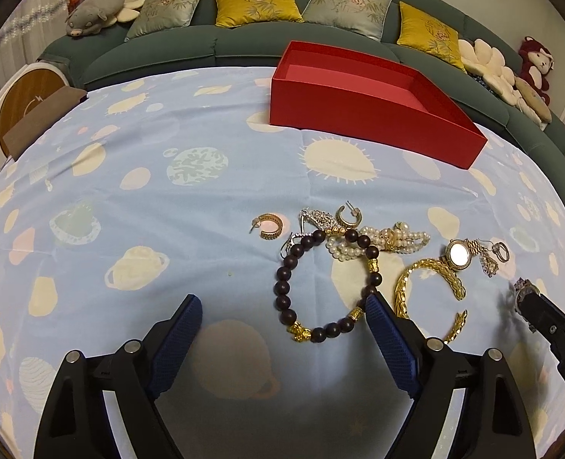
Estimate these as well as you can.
farther item, the spot at (x=95, y=157) vs the spot at (x=214, y=49): the spot at (x=214, y=49)
estimated depth of the spot at (x=396, y=150): 8.3 inches
the spot at (x=466, y=224) camera distance: 6.4 inches
